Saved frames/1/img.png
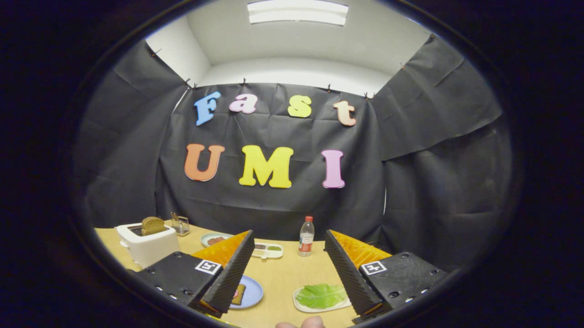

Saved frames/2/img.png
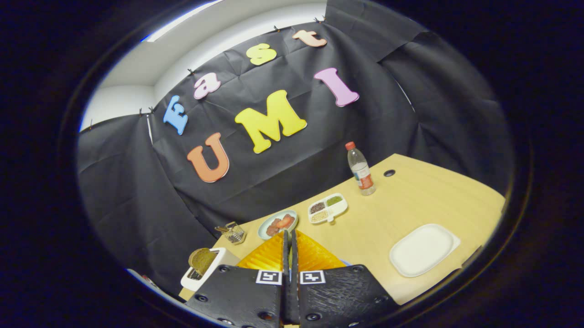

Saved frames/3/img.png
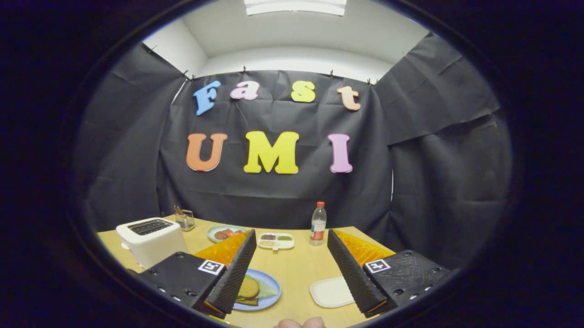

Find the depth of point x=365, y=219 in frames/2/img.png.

About 40.7 cm from the camera.

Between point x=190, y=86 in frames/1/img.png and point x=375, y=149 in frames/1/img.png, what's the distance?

Around 190.1 cm, point to point.

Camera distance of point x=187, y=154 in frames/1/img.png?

Point x=187, y=154 in frames/1/img.png sits about 90.0 cm away.

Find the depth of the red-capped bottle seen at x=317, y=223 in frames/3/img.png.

I'd say 56.7 cm.

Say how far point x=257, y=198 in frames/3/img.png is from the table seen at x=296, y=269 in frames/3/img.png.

Approximately 60.2 cm.

